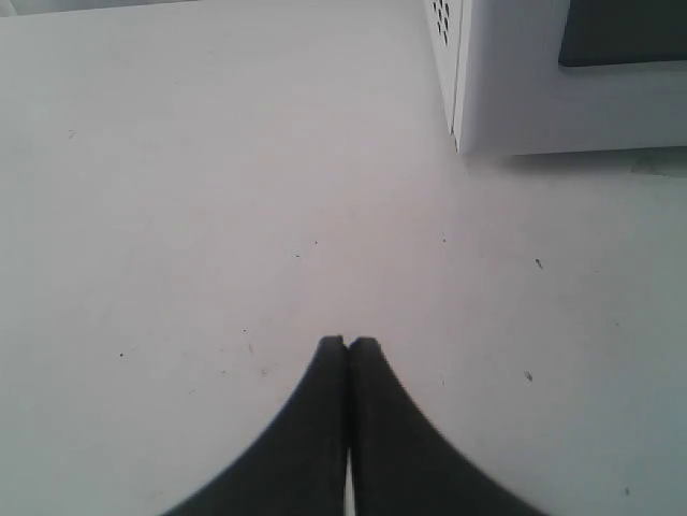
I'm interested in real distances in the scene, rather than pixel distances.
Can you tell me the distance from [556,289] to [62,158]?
384mm

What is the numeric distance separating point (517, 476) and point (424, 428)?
6.72 inches

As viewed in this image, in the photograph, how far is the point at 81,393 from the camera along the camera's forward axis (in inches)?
10.53

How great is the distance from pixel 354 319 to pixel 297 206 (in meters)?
0.109

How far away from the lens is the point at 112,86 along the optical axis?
526 mm

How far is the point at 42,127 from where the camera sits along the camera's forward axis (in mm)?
475

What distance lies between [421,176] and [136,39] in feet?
1.367

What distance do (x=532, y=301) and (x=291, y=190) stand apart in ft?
0.594

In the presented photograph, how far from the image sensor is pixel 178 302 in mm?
309

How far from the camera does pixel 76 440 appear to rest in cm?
24.9

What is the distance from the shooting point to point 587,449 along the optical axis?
0.752 ft

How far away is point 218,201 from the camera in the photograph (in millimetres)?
378

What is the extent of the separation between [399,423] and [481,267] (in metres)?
0.243

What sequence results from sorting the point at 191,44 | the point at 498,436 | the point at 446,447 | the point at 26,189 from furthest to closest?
1. the point at 191,44
2. the point at 26,189
3. the point at 498,436
4. the point at 446,447

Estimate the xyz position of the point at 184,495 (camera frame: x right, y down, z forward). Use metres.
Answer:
(-0.067, 0.111, 0.226)

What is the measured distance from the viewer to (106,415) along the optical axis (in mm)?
257

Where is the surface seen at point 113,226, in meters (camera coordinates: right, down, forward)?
(-0.157, -0.005, 0.365)

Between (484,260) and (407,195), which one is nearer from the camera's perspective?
(484,260)

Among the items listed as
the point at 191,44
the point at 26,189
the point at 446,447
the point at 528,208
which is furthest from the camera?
the point at 191,44

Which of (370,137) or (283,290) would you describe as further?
(370,137)

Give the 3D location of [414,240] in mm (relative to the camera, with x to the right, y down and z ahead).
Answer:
(46, 4, 334)

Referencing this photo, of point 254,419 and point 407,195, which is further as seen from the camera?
point 407,195

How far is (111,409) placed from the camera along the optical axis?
0.853 ft
